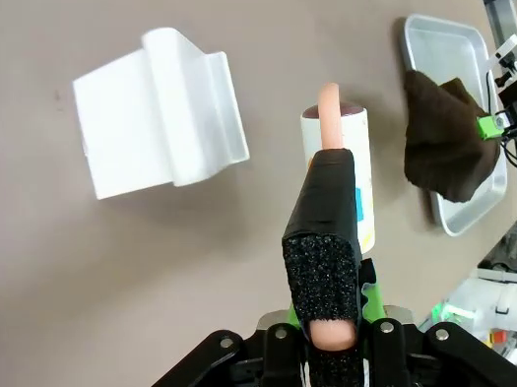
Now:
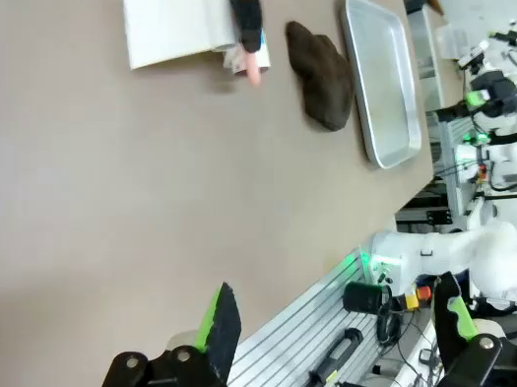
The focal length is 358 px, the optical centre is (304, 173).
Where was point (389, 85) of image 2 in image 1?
hidden
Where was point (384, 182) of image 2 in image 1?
[455, 243]
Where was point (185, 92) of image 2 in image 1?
[172, 210]
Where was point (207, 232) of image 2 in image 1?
hidden
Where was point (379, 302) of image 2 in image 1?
hidden
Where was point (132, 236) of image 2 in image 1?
[123, 374]
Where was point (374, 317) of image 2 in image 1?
hidden
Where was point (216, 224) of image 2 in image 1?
hidden
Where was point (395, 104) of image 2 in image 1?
hidden
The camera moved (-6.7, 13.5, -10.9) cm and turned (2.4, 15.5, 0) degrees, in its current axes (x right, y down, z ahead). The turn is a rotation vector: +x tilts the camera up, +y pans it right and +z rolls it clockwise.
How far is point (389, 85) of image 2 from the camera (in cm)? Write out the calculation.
Same point in image 1: hidden, so can't triangulate
Estimated depth ≈ 82.0 cm
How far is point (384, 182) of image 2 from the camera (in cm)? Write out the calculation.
Same point in image 1: (455, 243)
Lens distortion: too large to triangulate
Estimated depth ≈ 75.9 cm
